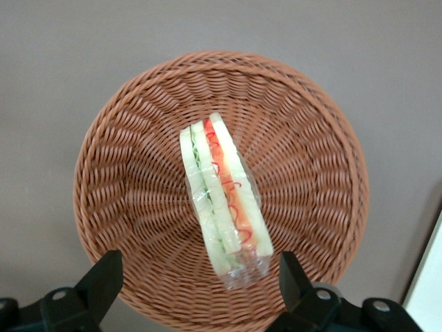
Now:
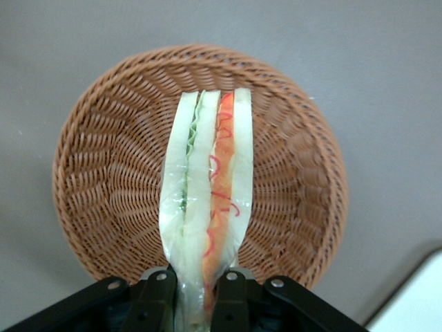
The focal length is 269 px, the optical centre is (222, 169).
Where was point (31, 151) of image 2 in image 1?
[43, 205]
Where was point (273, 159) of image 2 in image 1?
[281, 143]
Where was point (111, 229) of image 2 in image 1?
[143, 259]
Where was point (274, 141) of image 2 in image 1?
[278, 126]
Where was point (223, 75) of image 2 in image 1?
[217, 76]
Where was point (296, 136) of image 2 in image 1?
[298, 114]
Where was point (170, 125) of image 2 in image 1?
[176, 139]
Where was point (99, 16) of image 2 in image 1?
[82, 58]
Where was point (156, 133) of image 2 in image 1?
[165, 150]
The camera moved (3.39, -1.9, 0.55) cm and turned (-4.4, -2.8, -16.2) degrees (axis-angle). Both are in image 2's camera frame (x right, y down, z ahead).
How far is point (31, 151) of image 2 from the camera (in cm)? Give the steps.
Match in image 1: (43, 205)
Lens distortion: small
Without the rotation = (43, 205) rotated by (4.4, 2.8, 16.2) degrees = (61, 136)
Disparity in x = 61 − 31 = 30 px
Pixels from centre = 61 − 222 = -161 px
Depth = (focal length × move right − pixels from centre × move ahead) / disparity = (269 × 3.39 − (-161) × 0.55) / 30 = (911.91 − (-88.55)) / 30 = 1000.46 / 30 = 33.3 cm
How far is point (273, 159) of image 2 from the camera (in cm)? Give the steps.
Match in image 1: (281, 143)
Lens distortion: small
Without the rotation = (281, 143) rotated by (4.4, 2.8, 16.2) degrees = (303, 142)
Disparity in x = 303 − 273 = 30 px
Pixels from centre = 303 − 222 = 81 px
Depth = (focal length × move right − pixels from centre × move ahead) / disparity = (269 × 3.39 − 81 × 0.55) / 30 = (911.91 − 44.55) / 30 = 867.36 / 30 = 28.9 cm
